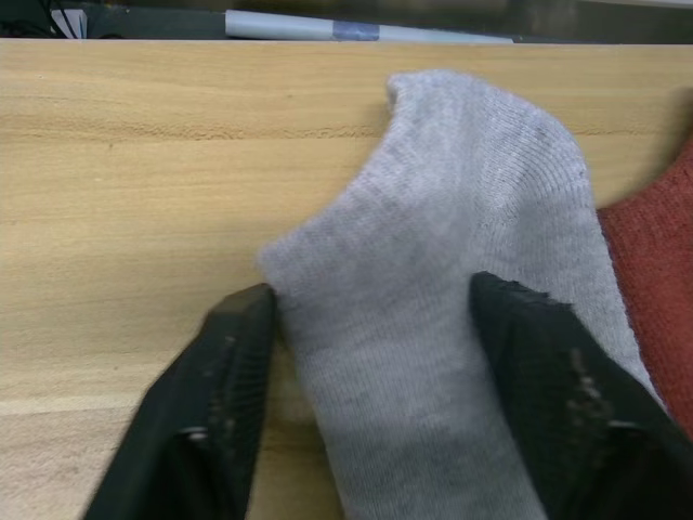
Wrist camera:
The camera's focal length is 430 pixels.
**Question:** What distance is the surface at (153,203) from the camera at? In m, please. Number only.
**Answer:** 0.113

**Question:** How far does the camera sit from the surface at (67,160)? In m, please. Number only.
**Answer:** 0.115

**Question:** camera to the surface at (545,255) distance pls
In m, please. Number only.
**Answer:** 0.106

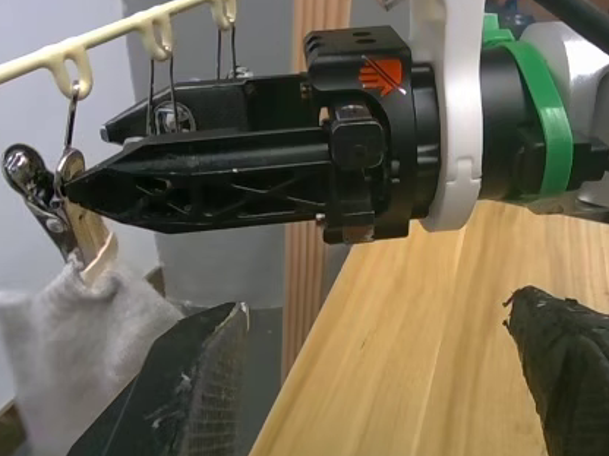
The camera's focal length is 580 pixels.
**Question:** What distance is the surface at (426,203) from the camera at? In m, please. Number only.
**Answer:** 0.170

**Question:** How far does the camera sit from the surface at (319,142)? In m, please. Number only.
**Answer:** 0.152

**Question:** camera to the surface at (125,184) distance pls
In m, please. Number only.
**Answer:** 0.153

